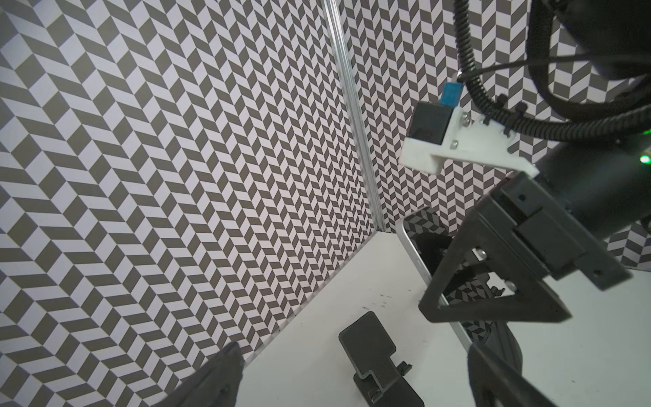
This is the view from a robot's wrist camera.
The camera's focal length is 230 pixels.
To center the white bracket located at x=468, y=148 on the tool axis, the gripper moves 8.4 cm to the right and 5.8 cm up.
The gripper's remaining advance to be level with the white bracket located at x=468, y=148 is 9.7 cm.
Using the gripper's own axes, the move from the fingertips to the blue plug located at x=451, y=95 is 7.4 cm to the right, 8.8 cm up and 11.5 cm forward.
